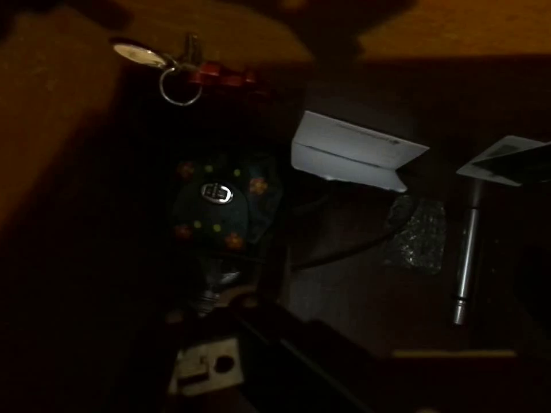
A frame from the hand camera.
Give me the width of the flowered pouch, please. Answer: About 8.7 cm.
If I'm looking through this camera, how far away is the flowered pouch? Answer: About 34.3 cm.
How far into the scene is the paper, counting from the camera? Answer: About 31.5 cm.
